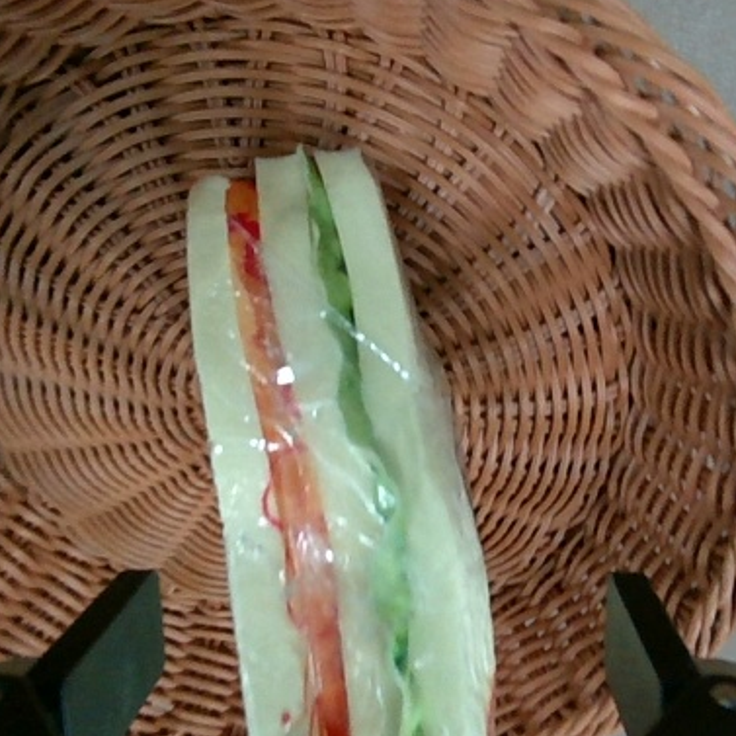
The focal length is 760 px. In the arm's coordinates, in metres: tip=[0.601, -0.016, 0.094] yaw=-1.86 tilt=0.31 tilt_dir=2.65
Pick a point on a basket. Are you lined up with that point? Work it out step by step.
Basket: pixel (598, 252)
Where the gripper would land: (390, 582)
Gap right in the image ≈ 0.051 m
Gap up in the image ≈ 0.045 m
Image right, in the arm's axes = (cos(yaw), sin(yaw)) = (cos(-1.86), sin(-1.86)) = (-0.285, -0.958)
Image up, in the arm's axes = (-sin(yaw), cos(yaw)) = (0.958, -0.285)
Move = gap right * image right + gap up * image up = 0.051 * (-0.285, -0.958) + 0.045 * (0.958, -0.285) = (0.029, -0.062) m
Target = tip + move = (0.601, -0.016) + (0.029, -0.062) = (0.630, -0.078) m
Length of the move = sqrt(0.029^2 + (-0.062)^2) = 0.068 m
Lined up (within 0.02 m)? 0.068 >= 0.02, so no
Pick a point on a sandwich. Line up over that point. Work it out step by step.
Sandwich: pixel (334, 487)
Where the gripper would land: (390, 582)
Gap right in the image ≈ -0.012 m
Gap up in the image ≈ 0.022 m
Image right, in the arm's axes = (cos(yaw), sin(yaw)) = (cos(-1.86), sin(-1.86)) = (-0.285, -0.958)
Image up, in the arm's axes = (-sin(yaw), cos(yaw)) = (0.958, -0.285)
Move = gap right * image right + gap up * image up = -0.012 * (-0.285, -0.958) + 0.022 * (0.958, -0.285) = (0.024, 0.005) m
Target = tip + move = (0.601, -0.016) + (0.024, 0.005) = (0.625, -0.011) m
Length of the move = sqrt(0.024^2 + 0.005^2) = 0.025 m
Lined up to begin with (within 0.02 m)? 0.025 >= 0.02, so no
